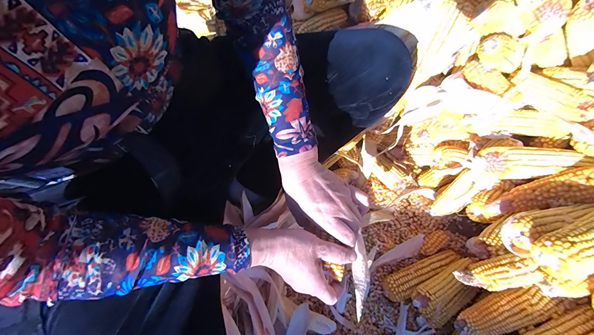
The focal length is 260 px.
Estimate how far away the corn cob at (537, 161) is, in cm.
45.7
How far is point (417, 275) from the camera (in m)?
0.531
